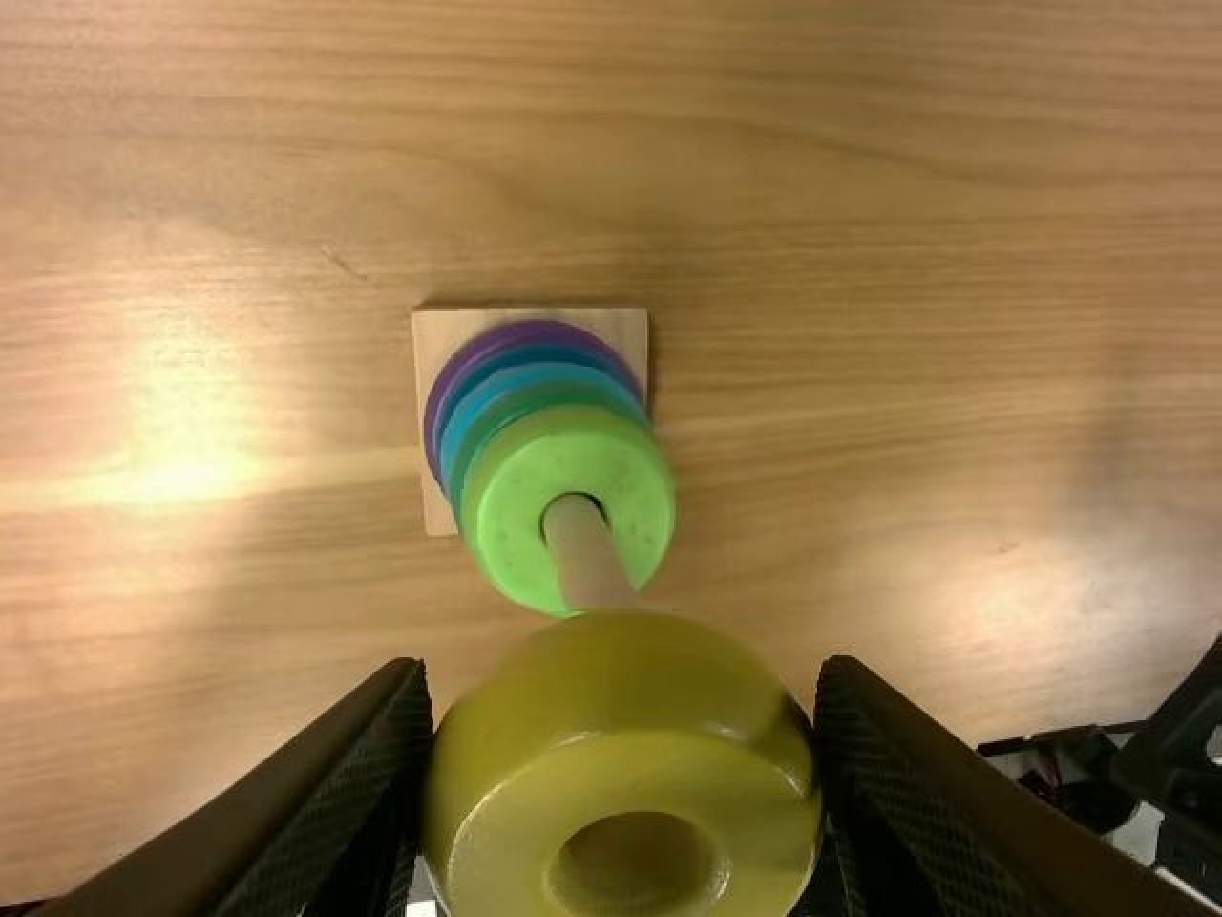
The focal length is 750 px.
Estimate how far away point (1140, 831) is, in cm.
40.2
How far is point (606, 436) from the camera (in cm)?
17.9
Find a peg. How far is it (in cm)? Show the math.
Pixel: (589, 551)
Edges: (557, 568), (616, 544)
Size in the image = √((616 − 557)² + (568 − 544)²) = 64 px
Real size ≈ 1.4 cm
Depth = focal length × real size / size in the image = 750 × 1.4 / 64 = 16.4 cm
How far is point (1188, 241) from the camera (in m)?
0.332
